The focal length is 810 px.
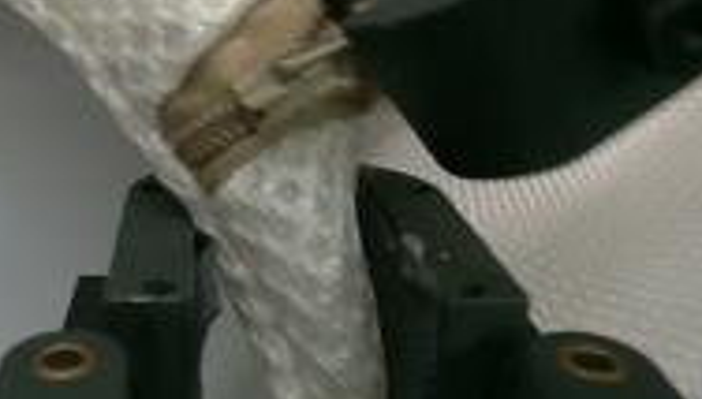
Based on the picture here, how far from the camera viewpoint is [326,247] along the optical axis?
0.09 metres

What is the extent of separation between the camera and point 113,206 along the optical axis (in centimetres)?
15.2

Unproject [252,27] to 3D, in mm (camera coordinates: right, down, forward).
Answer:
(-10, -17, 79)

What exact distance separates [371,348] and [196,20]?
0.128ft

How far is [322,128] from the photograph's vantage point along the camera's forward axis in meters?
0.08

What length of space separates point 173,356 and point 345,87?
0.03 metres

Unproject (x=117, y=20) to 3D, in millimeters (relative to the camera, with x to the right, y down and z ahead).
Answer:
(-25, -19, 83)

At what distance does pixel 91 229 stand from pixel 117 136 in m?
0.03

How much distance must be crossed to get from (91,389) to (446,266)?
0.03 meters

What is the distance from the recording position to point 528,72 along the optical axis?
71 millimetres

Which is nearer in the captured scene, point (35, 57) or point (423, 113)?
point (423, 113)

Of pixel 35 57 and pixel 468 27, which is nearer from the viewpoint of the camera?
pixel 468 27

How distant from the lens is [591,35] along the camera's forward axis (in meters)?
0.07

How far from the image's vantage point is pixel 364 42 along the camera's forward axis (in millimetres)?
71

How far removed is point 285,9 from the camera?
3.12 inches

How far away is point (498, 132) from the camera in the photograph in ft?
0.25

